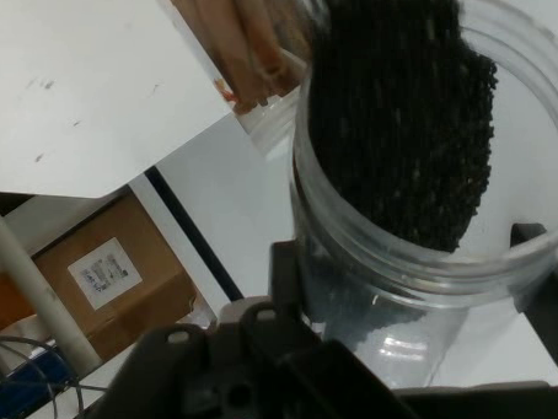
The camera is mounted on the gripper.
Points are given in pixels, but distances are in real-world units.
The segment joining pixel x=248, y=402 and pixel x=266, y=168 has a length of 103.5 centimetres.
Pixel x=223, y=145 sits 119.1 centimetres from the camera.
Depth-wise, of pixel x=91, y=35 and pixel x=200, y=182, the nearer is pixel x=91, y=35.
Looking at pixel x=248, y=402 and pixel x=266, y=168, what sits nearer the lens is pixel x=248, y=402.
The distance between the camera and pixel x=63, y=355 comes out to 118.8 centimetres.
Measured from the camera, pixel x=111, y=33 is 43.7 centimetres away.
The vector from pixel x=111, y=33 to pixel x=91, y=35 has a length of 1.7 centimetres.
